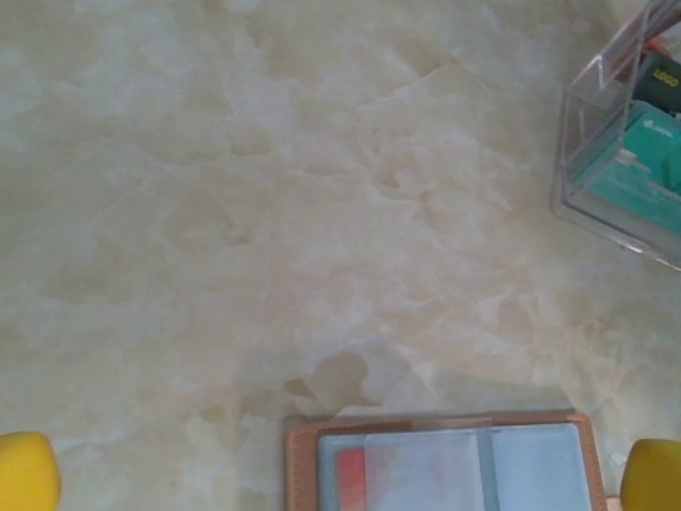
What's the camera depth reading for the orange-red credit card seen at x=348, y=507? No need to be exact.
Approximately 23 cm.
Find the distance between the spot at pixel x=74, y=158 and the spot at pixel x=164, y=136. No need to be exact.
Approximately 4 cm.
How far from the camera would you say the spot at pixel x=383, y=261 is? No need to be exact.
Approximately 28 cm.
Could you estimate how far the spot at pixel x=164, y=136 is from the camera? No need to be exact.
Approximately 26 cm.
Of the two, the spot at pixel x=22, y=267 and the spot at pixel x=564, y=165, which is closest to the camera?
The spot at pixel x=22, y=267.
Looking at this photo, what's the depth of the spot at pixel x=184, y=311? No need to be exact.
Approximately 24 cm.
